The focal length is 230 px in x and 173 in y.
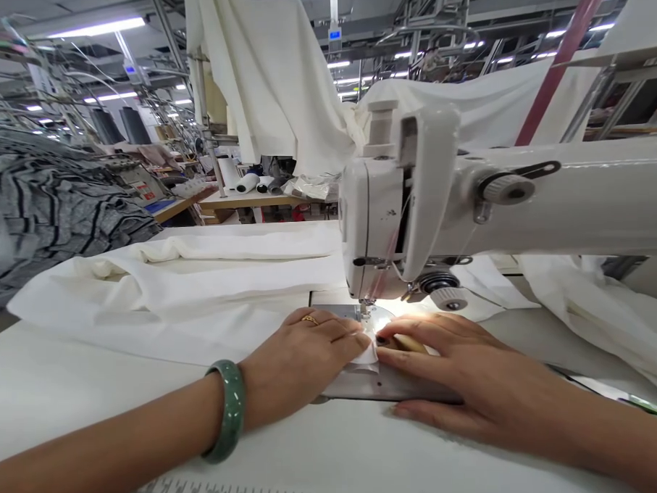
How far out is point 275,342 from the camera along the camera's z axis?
0.183 metres

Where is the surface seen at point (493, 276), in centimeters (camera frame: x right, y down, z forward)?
(21.6, 5.3, 32.6)

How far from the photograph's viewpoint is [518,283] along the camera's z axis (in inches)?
12.42

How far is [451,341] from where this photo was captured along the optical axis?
0.626 feet

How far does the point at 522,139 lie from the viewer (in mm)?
536

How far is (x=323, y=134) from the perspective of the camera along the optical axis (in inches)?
30.77

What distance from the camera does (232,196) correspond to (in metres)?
0.889

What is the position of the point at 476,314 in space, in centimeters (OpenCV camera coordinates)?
(15.7, 9.6, 26.3)

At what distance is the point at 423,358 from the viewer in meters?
0.188

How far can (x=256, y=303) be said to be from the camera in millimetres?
286

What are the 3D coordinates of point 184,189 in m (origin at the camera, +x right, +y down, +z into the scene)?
(-0.585, -0.310, 0.857)

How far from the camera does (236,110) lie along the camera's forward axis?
2.027 ft
